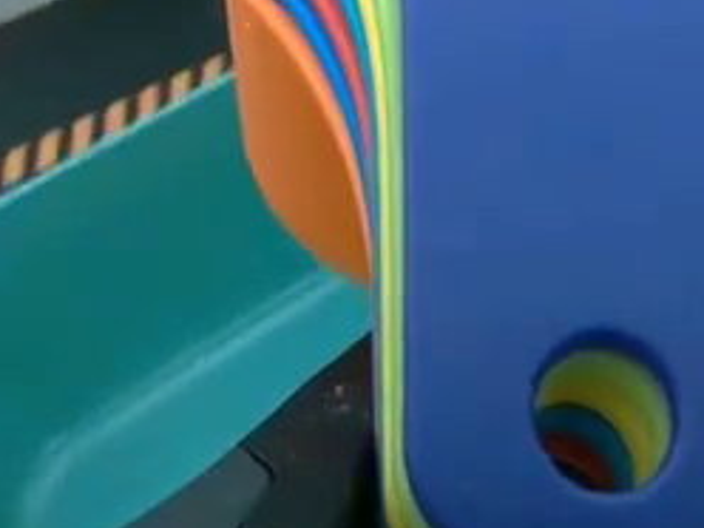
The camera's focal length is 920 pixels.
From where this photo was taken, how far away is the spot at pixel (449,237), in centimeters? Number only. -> 7.8
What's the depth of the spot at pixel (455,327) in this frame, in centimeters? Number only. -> 7.6
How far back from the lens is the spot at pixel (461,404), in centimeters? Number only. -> 7.4
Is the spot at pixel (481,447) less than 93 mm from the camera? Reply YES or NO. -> YES
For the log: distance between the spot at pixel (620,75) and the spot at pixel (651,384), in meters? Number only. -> 0.028
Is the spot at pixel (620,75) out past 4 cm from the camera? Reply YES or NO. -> YES
